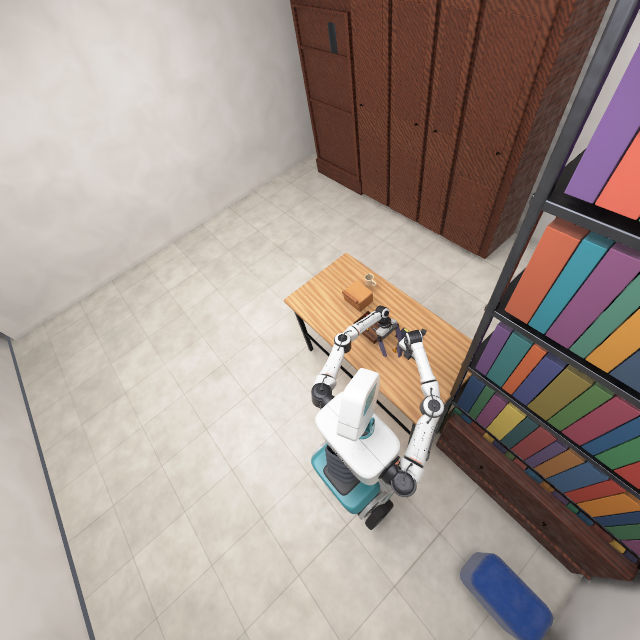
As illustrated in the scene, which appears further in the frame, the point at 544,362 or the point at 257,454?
the point at 257,454

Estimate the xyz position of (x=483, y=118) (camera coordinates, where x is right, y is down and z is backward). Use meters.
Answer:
(1.112, -1.370, -2.289)

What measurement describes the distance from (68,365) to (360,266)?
2.946 m

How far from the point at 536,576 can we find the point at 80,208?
4489 mm

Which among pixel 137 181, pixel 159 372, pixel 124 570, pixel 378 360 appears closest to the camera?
pixel 378 360

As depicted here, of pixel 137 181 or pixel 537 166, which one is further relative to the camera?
pixel 137 181

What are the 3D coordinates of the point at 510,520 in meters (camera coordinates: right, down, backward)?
(1.147, 1.207, -2.027)

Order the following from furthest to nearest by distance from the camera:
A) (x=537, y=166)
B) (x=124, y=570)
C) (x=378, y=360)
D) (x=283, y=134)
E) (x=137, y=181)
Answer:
(x=283, y=134), (x=137, y=181), (x=537, y=166), (x=124, y=570), (x=378, y=360)

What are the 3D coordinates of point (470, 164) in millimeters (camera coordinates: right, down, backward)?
(1156, -1195, -2587)

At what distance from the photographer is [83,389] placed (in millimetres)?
3050

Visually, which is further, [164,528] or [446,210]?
[446,210]

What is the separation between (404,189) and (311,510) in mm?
2899

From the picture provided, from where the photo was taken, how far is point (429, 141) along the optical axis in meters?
2.744

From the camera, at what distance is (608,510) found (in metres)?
1.329

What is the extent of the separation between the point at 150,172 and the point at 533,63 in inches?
129.97

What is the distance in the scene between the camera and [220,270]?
11.886 ft

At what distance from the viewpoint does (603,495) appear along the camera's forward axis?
50.89 inches

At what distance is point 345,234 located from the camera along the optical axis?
3623 millimetres

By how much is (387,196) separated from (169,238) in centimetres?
254.8

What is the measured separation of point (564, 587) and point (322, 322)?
6.474 ft

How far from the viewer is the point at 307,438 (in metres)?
2.488

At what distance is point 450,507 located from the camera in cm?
211.1

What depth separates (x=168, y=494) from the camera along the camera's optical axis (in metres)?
2.426
